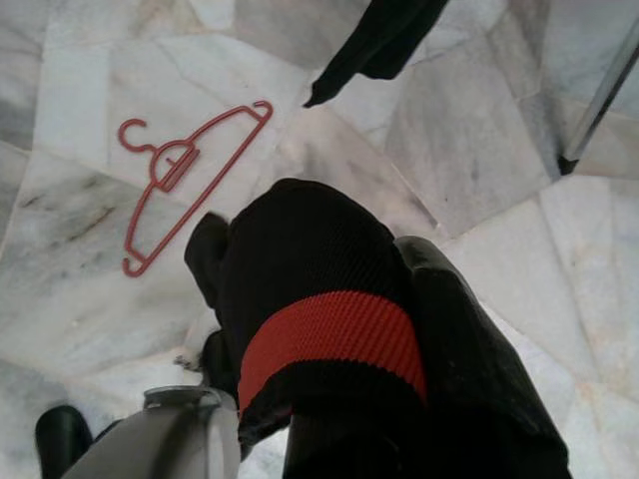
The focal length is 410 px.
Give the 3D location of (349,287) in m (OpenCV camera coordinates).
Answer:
(0.005, 0.009, 0.067)

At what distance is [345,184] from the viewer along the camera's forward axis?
715 mm

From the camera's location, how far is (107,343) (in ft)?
2.054

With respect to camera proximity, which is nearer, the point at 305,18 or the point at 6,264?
the point at 6,264

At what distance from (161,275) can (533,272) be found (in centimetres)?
65.6

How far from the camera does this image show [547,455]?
0.222ft

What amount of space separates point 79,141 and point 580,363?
37.89 inches

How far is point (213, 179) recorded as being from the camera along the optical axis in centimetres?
68.3

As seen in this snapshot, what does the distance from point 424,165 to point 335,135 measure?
0.561 feet

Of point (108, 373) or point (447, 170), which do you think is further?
point (447, 170)

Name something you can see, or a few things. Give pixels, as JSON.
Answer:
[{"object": "red band", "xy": [319, 345]}]

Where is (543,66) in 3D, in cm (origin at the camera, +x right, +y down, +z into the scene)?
(44.6, -34.2, 81.7)

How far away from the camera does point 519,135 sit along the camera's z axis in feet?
2.566

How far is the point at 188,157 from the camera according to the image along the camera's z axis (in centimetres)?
68.4

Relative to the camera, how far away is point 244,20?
0.734 metres

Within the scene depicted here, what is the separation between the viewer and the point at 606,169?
803 mm

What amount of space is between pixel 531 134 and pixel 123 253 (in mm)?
773
